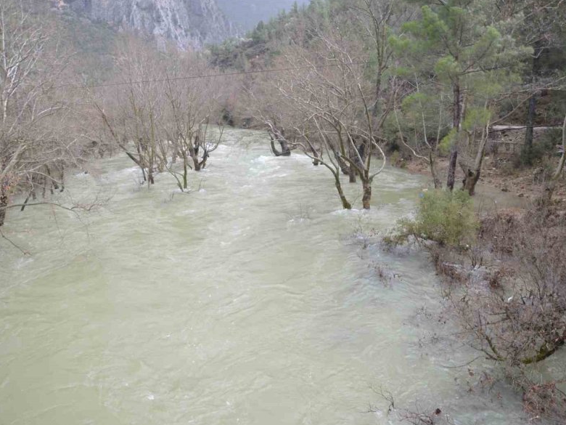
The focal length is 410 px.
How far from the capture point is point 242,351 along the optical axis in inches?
305

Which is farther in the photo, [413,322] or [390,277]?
[390,277]

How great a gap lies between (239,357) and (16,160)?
33.6 feet

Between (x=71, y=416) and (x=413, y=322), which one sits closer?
(x=71, y=416)

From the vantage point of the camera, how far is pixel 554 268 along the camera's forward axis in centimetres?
734

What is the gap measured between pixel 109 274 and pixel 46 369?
392 centimetres

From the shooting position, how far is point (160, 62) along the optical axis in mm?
22566

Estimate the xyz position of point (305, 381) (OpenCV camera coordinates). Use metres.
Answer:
(0.37, 2.83, 6.89)

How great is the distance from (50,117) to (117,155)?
1479 cm

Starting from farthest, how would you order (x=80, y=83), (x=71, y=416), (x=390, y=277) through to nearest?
(x=80, y=83) > (x=390, y=277) > (x=71, y=416)

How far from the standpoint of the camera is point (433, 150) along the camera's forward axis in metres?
20.8

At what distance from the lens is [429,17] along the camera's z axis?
12.6 m

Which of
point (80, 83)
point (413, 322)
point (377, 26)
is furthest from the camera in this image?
point (80, 83)

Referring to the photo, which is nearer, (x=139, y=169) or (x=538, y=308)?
(x=538, y=308)

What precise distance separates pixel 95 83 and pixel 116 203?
11506mm

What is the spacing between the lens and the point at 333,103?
16289 millimetres

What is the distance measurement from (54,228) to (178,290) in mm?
7531

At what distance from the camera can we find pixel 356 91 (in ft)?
57.1

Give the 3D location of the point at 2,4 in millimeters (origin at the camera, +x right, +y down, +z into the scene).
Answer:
(-11580, -8567, 16708)

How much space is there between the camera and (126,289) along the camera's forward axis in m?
10.2

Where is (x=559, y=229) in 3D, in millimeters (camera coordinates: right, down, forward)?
(6689, 421, 9978)

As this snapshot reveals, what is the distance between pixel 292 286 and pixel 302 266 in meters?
1.15

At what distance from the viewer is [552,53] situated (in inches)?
723
